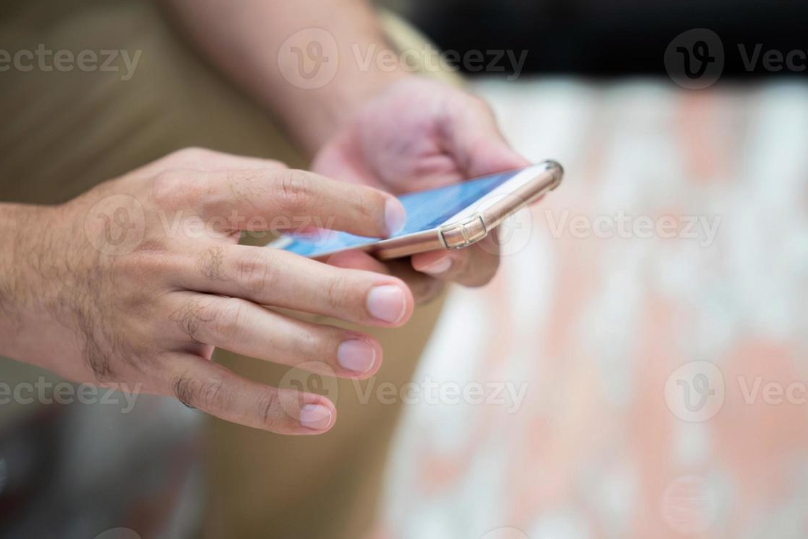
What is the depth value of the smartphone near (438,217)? It's 59.8 cm away.
